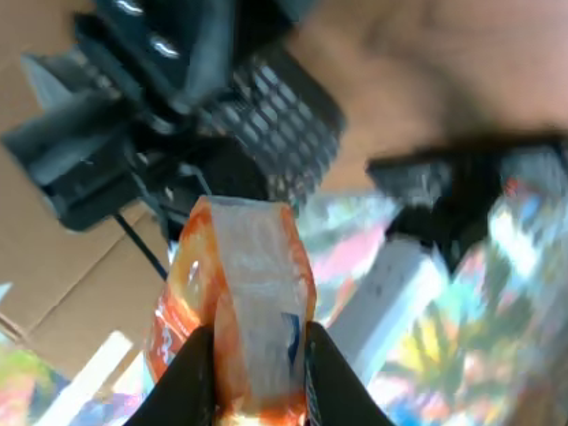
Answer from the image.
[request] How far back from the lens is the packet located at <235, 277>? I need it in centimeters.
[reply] 9.1 centimetres
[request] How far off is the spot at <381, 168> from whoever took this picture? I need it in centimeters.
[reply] 69.4 centimetres
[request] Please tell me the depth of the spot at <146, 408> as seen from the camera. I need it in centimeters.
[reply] 6.0 centimetres
